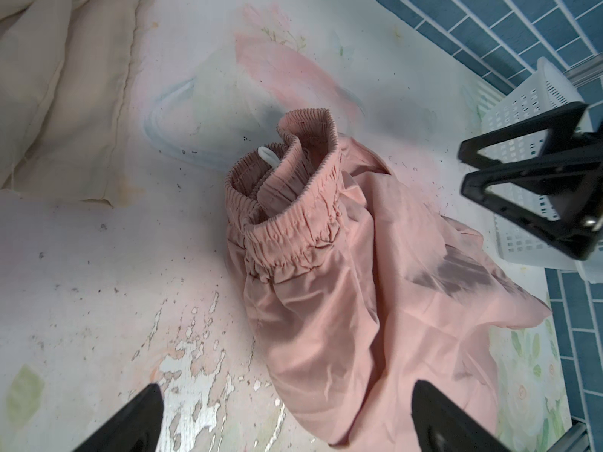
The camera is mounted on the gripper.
**Question:** what depth is the point at (218, 132) at
(in centimetres) Return JSON.
**Answer:** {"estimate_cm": 23.9}

**Question:** Find the depth of the point at (337, 49). (in centimetres) Return JSON.
**Answer:** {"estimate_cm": 36.1}

**Question:** How far is the point at (357, 312) from me, looking through this camera (centimetres)? Return JSON.
**Answer:** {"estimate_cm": 15.9}

**Question:** Distance from camera: which is greater, the point at (72, 308) or the point at (428, 342)? Return JSON.
**Answer:** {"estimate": "point at (428, 342)"}

**Question:** Which of these is closer to the viewer: the point at (194, 279) or the point at (71, 276)? Return JSON.
**Answer:** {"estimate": "point at (71, 276)"}

**Question:** Length of the straight line joining the point at (337, 49) and the point at (357, 312) (centimetres)? Return JSON.
**Answer:** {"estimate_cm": 33.8}

**Question:** distance from the point at (194, 279) to the point at (71, 276) (centimetres)? Return JSON.
**Answer:** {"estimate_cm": 8.0}

